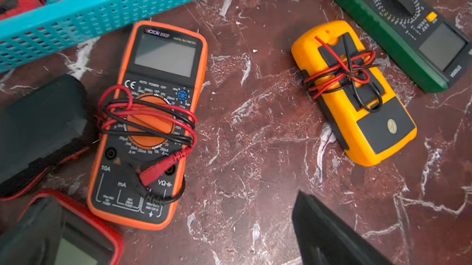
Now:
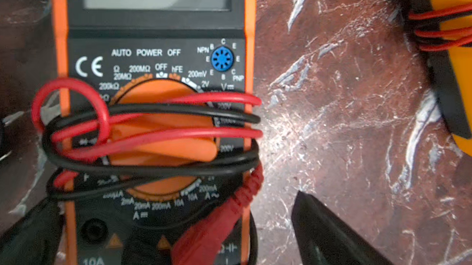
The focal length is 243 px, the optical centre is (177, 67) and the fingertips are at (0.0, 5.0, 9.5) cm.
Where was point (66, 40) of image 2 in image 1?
[124, 72]
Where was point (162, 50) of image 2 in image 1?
[159, 85]
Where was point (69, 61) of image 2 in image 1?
[123, 80]
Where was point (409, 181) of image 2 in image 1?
[321, 177]
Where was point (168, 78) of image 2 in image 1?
[158, 96]
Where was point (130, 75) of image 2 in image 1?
[144, 91]
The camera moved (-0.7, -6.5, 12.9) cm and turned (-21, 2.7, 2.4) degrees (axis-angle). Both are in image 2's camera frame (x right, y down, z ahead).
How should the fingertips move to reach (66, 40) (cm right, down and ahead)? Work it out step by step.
In image 1: (124, 72)
Lens distortion: small
Corrected for the turn = (124, 72) rotated by (21, -2.7, -2.4) degrees = (106, -18)
Disparity in y = -18 - 40 = -58 px
Pixels from centre = -18 - 67 = -85 px
Depth = (focal length * move down - pixels from centre * move ahead) / disparity = (243 * (-6.5) - (-85) * 12.9) / (-58) = (-1579.5 - (-1096.5)) / (-58) = -483 / (-58) = 8.3 cm
Right of the camera = (x - centre x) * depth / focal length = (66 - 177) * 8.3 / 243 = -3.8 cm
Down from the camera = (y - centre y) * depth / focal length = (40 - 67) * 8.3 / 243 = -0.9 cm
Offset = (right, down, depth) - fingertips = (-3.8, -0.9, 8.3) - (0.0, 5.0, 9.5) = (-3.8, -5.9, -1.2) cm
Between the fingers? no
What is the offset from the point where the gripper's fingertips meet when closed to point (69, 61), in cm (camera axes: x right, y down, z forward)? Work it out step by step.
In image 1: (123, 80)
Lens distortion: small
Corrected for the turn = (123, 80) rotated by (21, -2.7, -2.4) degrees = (106, -9)
Disparity in y = -9 - 61 = -70 px
Pixels from centre = -9 - 67 = -76 px
Depth = (focal length * move down - pixels from centre * move ahead) / disparity = (243 * (-6.5) - (-76) * 12.9) / (-70) = (-1579.5 - (-980.4)) / (-70) = -599.1 / (-70) = 8.6 cm
Right of the camera = (x - centre x) * depth / focal length = (69 - 177) * 8.6 / 243 = -3.8 cm
Down from the camera = (y - centre y) * depth / focal length = (61 - 67) * 8.6 / 243 = -0.2 cm
Offset = (right, down, depth) - fingertips = (-3.8, -0.2, 8.6) - (0.0, 5.0, 9.5) = (-3.8, -5.2, -0.9) cm
Between the fingers? no
